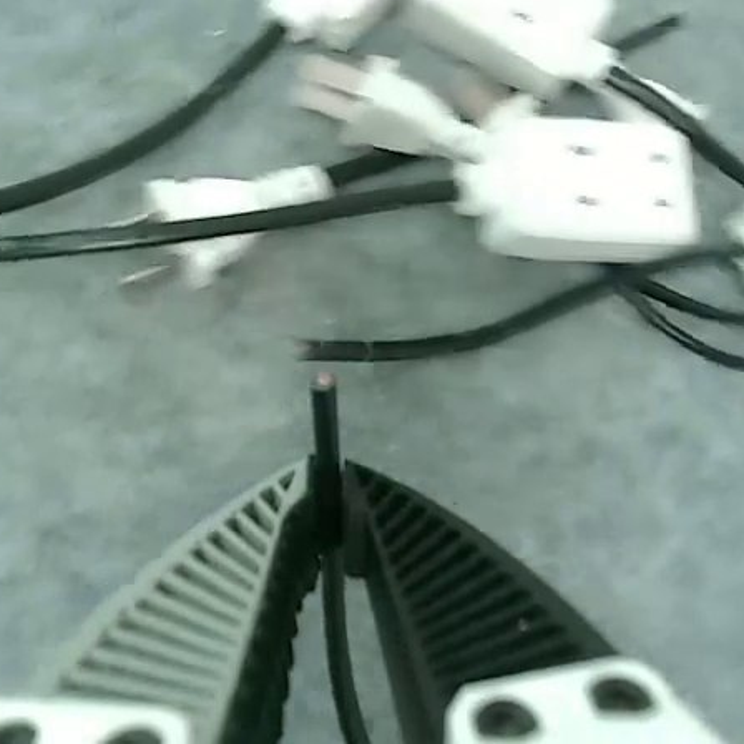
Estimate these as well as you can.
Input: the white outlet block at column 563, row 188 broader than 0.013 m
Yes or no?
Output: Yes.
